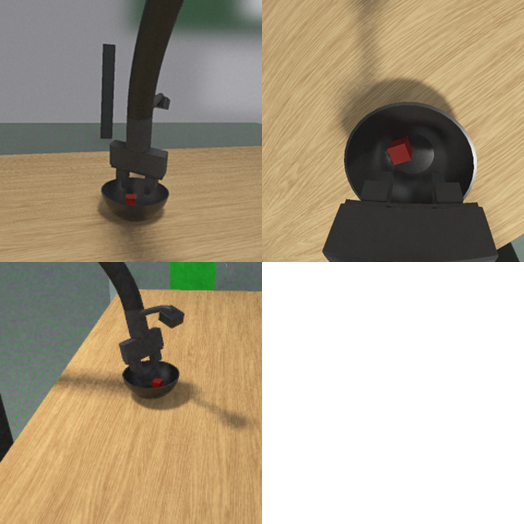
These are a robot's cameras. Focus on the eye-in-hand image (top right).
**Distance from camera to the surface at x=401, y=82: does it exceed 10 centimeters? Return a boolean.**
true

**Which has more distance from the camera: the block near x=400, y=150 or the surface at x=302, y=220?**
surface at x=302, y=220

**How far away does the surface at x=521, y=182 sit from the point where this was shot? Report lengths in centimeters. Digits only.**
20.7

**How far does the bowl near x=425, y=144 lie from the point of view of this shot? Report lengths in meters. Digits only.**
0.215

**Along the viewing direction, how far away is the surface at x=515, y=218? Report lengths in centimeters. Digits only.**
22.2

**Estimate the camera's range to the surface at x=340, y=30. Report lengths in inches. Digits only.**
8.0

